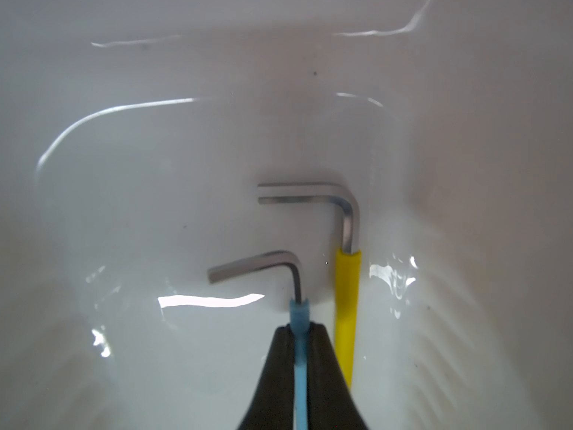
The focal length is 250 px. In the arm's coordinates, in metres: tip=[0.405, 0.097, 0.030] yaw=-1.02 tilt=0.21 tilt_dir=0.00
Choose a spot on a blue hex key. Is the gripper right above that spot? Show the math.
Blue hex key: pixel (299, 309)
Going straight down, the gripper lands at: (297, 347)
Gap right in the picture ≈ 0.001 m
Gap up in the picture ≈ 0.017 m
Picture right, in the arm's axes = (cos(yaw), sin(yaw)) = (cos(-1.02), sin(-1.02)) = (0.523, -0.852)
Picture up, in the arm's axes = (-sin(yaw), cos(yaw)) = (0.852, 0.523)
Move = gap right × picture right + gap up × picture up = 0.001 × (0.523, -0.852) + 0.017 × (0.852, 0.523) = (0.015, 0.008) m
New position = tip + move = (0.405, 0.097) + (0.015, 0.008) = (0.420, 0.105) m
Length of the move = √(0.015² + 0.008²) = 0.017 m
Lined up (within 0.02 m)? 0.017 < 0.02, so yes
